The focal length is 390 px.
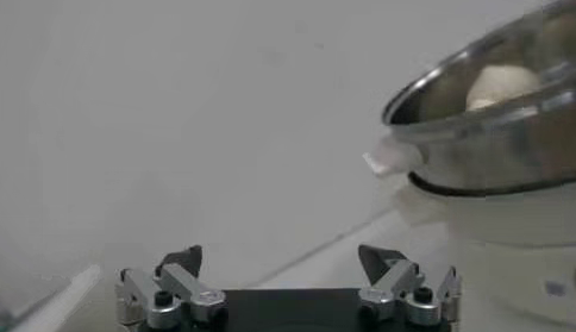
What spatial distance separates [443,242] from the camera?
557 mm

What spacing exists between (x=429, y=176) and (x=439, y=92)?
0.156 meters

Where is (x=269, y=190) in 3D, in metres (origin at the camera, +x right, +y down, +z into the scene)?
(-0.035, 0.045, 0.708)

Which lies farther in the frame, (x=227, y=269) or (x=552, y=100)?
(x=227, y=269)

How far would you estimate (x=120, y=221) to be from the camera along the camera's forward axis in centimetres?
69.7

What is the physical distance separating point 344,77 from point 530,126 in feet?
1.397

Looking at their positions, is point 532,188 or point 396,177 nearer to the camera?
point 532,188

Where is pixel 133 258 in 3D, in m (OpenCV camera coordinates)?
(-0.289, 0.173, 0.712)

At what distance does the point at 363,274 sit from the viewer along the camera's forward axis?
586 mm

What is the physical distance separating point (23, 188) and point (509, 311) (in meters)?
0.754

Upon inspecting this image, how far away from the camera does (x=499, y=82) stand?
0.436 metres

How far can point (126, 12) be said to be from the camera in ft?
2.062

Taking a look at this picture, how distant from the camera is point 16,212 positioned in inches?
26.68

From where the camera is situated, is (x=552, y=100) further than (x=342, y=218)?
No

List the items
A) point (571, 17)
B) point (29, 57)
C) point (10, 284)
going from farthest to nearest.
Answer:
point (10, 284) > point (29, 57) > point (571, 17)

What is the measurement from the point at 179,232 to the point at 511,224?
0.545 metres

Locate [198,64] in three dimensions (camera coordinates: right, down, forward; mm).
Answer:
(-154, -172, 654)

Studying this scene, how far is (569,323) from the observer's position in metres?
0.343

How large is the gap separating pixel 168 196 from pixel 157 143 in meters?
0.099

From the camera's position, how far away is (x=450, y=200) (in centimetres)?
35.8

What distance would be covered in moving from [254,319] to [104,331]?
0.722 m

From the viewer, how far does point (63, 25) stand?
62.4 cm

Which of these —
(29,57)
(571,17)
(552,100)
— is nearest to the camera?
(552,100)
